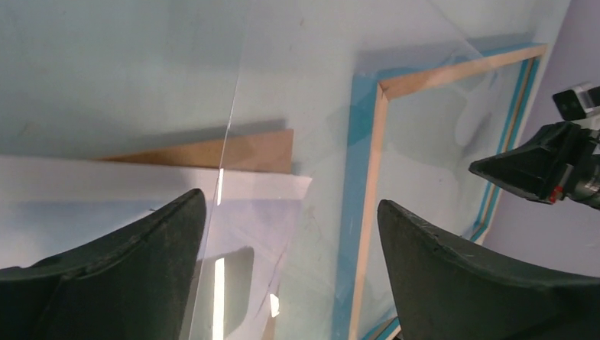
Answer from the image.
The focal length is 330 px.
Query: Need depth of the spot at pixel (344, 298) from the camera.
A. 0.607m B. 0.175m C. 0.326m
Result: C.
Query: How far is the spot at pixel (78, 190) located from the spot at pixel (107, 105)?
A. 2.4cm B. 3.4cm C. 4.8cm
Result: B.
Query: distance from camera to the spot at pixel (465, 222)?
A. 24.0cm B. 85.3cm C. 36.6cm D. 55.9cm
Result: D.
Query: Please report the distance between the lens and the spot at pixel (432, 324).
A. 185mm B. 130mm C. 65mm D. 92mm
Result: D.
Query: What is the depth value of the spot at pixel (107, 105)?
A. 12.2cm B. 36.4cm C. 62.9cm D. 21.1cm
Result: A.
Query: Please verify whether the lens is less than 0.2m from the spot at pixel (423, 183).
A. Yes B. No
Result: B.
